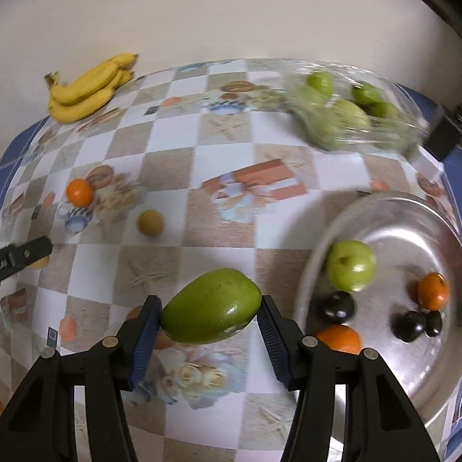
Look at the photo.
Question: the spot where the metal bowl at x=371, y=219 is: what camera-relative move (left/right, up/down, forward/back) gets the oblong green fruit at x=221, y=302 there?
Answer: Right: 13.6 centimetres / up: 4.8 centimetres / forward: 5.3 centimetres

Question: For a robot that picked up the green apple at x=351, y=262, which way would it carry it to reach the oblong green fruit at x=221, y=302, left or right in the frame?
Answer: Left

Question: Compared with 2 centimetres, is the oblong green fruit at x=221, y=302 narrower?
Answer: Nope

